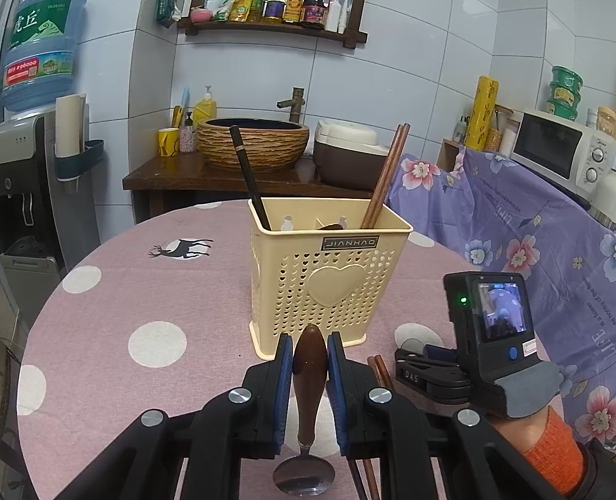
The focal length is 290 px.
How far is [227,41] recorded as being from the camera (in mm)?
941

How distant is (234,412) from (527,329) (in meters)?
0.234

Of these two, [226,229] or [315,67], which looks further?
[315,67]

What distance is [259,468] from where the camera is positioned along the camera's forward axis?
0.609 ft

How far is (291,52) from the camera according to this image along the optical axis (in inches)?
39.62

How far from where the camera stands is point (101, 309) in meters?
0.302

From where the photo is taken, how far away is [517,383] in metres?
0.137

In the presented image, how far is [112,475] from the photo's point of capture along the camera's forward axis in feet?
0.122

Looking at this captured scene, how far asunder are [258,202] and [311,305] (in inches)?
4.18

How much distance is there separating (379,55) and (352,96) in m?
0.245

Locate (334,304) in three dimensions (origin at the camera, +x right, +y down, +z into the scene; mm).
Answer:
(25, 53, 277)

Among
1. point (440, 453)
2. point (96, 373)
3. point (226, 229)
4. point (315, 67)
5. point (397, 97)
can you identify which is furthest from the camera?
point (397, 97)

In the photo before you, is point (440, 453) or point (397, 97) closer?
point (440, 453)

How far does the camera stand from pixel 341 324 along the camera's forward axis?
0.984 ft

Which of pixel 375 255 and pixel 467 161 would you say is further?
pixel 467 161

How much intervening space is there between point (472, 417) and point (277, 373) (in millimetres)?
61

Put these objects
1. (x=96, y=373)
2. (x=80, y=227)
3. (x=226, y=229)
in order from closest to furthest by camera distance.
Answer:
(x=96, y=373)
(x=226, y=229)
(x=80, y=227)

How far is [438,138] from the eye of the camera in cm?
126.9

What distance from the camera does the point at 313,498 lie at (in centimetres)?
16.6

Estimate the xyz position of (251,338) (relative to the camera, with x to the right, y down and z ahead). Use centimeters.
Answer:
(-6.5, 10.1, 31.5)

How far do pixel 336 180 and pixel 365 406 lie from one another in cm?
82.0

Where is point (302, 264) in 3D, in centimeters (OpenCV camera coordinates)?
(-0.5, 1.2, 23.5)
